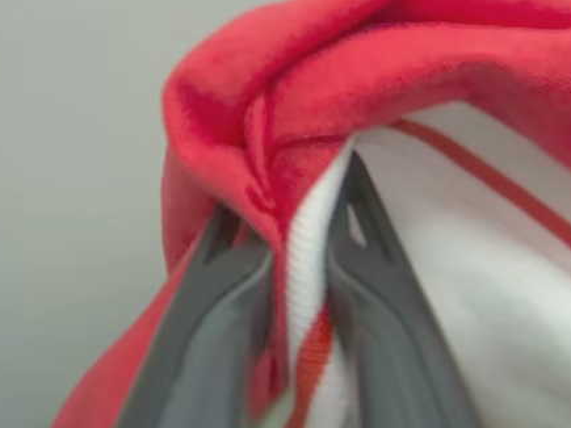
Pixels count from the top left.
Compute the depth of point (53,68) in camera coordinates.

Measured from the camera, point (53,68) is 0.454 m away.

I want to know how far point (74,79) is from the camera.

Point (74,79) is at a depth of 0.465 m.

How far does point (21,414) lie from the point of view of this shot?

Measured from the camera, point (21,414) is 0.627 m away.

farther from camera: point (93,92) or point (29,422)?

In this photo, of point (93,92) and point (29,422), the more distant one is point (29,422).

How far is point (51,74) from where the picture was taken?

From the lens, point (51,74) is about 0.456 m away.

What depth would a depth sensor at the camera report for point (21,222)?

From the viewpoint of this photo, point (21,222) is 0.517 m away.

